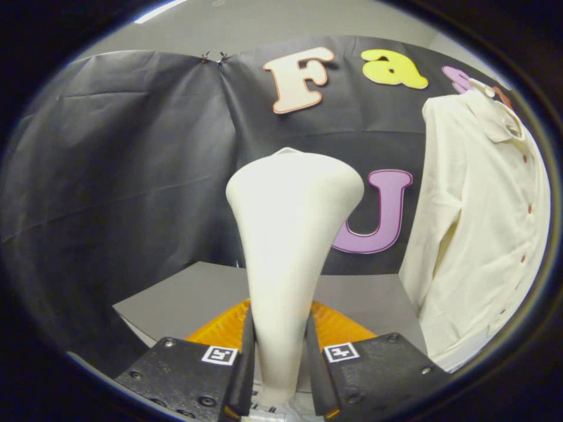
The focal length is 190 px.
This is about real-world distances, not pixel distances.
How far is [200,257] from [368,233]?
20.30 inches

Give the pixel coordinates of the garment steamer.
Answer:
(287,234)

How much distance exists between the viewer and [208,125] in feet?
1.78

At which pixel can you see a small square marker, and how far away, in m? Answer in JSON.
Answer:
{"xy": [220, 355], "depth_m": 0.055}

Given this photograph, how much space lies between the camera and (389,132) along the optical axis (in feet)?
1.51

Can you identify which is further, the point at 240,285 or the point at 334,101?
the point at 334,101

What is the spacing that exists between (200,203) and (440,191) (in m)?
0.55

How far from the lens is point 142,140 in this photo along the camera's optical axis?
1.319 ft

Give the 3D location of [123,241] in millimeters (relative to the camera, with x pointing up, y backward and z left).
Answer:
(-86, -377, 421)

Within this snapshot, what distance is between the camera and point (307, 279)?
108 millimetres

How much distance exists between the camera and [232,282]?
0.36 meters

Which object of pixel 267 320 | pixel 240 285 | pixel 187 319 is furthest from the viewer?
pixel 240 285

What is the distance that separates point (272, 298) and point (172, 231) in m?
0.47

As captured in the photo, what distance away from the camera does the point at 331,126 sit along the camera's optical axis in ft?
1.71

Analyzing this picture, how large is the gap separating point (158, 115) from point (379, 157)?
2.234ft

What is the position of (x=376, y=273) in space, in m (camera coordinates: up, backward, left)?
(-0.233, -0.547, -0.315)

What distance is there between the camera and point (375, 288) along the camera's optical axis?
0.29 metres

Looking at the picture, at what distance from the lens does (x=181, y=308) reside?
0.25m

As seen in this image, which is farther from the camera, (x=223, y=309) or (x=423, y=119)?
(x=423, y=119)

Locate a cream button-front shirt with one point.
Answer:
(480,228)
